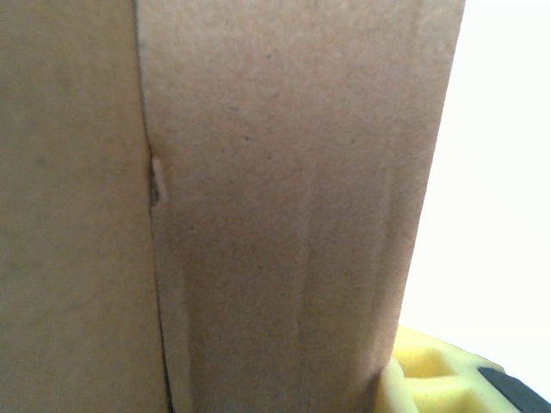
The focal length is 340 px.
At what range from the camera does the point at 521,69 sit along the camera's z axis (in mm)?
175

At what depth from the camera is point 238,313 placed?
2.37 inches

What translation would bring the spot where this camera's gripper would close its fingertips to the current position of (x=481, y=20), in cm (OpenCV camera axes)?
(11.4, -13.8, 9.2)

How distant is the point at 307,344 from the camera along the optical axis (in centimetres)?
6.3

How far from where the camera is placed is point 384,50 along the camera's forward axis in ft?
0.160

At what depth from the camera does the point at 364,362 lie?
0.064 metres

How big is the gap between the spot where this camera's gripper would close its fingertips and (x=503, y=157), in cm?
15.6

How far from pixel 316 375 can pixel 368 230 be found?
3.1 centimetres

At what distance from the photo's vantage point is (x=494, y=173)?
176 millimetres

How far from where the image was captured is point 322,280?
0.059 m

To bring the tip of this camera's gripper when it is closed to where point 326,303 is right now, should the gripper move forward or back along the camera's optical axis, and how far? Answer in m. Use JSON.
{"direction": "back", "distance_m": 0.033}

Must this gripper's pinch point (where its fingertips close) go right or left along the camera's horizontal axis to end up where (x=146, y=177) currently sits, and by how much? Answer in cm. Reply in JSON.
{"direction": "left", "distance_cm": 2.2}

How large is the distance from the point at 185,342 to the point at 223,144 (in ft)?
0.119

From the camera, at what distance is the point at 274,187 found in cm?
5.4

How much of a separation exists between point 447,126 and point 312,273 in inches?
6.56

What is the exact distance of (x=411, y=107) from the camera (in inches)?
2.02

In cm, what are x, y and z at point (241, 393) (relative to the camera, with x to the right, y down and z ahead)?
(-0.6, 3.6, 6.5)

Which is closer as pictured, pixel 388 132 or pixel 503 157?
pixel 388 132

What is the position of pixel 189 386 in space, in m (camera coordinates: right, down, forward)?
(-0.016, 0.035, 0.064)

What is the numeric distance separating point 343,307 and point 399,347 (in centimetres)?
2.1

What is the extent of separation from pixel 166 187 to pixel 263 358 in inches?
1.44

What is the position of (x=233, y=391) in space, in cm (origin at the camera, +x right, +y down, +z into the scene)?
(-0.8, 3.6, 6.5)

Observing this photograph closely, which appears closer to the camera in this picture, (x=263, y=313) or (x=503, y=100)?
(x=263, y=313)

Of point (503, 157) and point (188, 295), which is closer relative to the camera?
point (188, 295)
